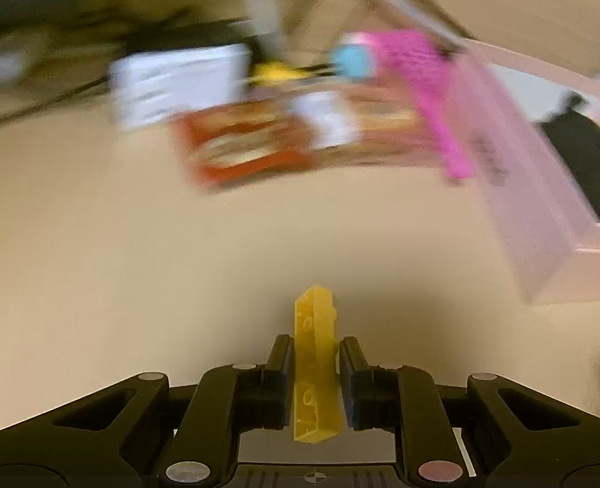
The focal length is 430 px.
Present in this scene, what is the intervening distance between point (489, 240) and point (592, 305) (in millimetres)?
78

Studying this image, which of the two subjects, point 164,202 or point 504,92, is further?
point 504,92

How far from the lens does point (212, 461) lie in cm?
6.3

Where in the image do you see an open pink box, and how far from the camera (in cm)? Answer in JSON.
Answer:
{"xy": [599, 261], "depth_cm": 20.0}

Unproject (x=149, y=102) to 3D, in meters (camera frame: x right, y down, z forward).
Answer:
(-0.099, -0.092, 0.258)

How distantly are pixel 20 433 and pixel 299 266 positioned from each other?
0.149m

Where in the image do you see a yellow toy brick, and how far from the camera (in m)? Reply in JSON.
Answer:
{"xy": [314, 359], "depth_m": 0.138}

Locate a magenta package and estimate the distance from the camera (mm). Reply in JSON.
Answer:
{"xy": [422, 89], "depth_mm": 305}

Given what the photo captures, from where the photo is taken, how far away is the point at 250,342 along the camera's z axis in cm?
17.2

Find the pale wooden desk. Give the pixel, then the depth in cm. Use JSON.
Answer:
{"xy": [83, 238], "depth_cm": 19.0}

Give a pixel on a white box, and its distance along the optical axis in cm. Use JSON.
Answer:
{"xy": [175, 86], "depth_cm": 26.0}

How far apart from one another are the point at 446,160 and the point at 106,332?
8.88 inches

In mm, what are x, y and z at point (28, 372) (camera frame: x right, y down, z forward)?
(-112, 52, 145)

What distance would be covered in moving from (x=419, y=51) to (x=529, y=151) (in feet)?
0.423

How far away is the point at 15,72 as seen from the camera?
0.274 metres

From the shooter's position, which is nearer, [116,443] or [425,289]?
[116,443]

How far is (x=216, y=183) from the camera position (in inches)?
8.89

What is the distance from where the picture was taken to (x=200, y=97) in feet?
0.872

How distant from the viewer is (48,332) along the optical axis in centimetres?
15.8

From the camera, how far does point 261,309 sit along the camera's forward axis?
0.598 feet

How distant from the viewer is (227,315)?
178 mm
